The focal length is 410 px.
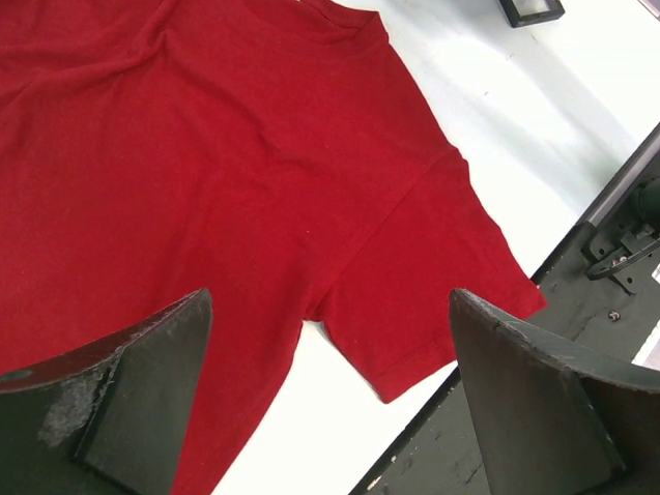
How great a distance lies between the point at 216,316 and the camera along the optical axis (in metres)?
0.337

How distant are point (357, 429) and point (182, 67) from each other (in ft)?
1.186

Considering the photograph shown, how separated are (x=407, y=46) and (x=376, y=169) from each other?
0.500ft

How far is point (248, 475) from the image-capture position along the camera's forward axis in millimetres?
317

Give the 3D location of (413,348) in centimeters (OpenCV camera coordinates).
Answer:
(7.5, 9.0, 36.0)

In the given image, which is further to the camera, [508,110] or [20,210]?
[508,110]

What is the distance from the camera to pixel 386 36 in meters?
0.418

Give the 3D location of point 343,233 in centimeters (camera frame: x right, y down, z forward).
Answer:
(1.2, -1.3, 36.9)

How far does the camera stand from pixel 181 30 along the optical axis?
1.262 feet

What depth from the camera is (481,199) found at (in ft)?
1.337

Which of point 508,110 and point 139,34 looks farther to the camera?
point 508,110

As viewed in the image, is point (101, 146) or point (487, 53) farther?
point (487, 53)

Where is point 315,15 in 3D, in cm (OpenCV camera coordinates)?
(-1.5, -23.8, 41.3)

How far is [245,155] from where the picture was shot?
37.0 cm

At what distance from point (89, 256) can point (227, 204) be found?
0.387 ft

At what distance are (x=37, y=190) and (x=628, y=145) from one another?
60.1cm

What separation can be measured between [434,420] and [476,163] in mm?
255

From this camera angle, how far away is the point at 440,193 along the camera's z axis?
15.59 inches

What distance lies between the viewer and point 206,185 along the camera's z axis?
0.359 metres

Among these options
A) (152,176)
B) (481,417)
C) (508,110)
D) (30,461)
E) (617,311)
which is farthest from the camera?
(508,110)

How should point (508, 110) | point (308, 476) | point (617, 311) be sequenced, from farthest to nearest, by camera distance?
point (508, 110)
point (617, 311)
point (308, 476)

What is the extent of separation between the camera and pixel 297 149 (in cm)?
37.9
